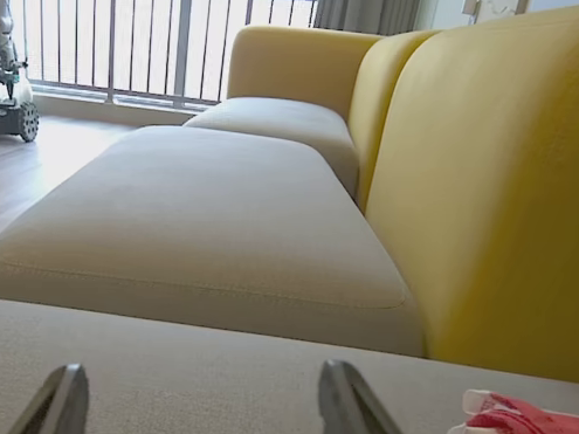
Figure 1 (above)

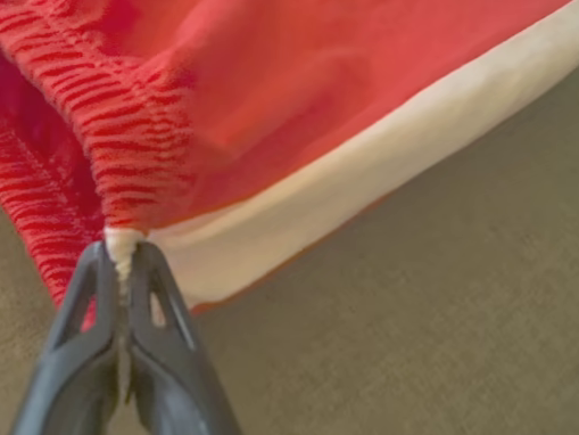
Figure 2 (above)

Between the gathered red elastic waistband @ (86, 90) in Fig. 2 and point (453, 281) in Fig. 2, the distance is 147 mm.
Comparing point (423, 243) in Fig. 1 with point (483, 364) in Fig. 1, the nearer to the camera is point (483, 364) in Fig. 1.
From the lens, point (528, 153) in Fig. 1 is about 599 mm away.
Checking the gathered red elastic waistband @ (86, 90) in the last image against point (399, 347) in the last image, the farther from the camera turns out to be point (399, 347) in the last image.
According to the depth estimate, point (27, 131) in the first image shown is 2671 mm from the camera.
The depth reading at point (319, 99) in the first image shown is 2585 mm.
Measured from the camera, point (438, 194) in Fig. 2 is 228 mm away.
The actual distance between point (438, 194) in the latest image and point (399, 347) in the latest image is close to 64 mm.
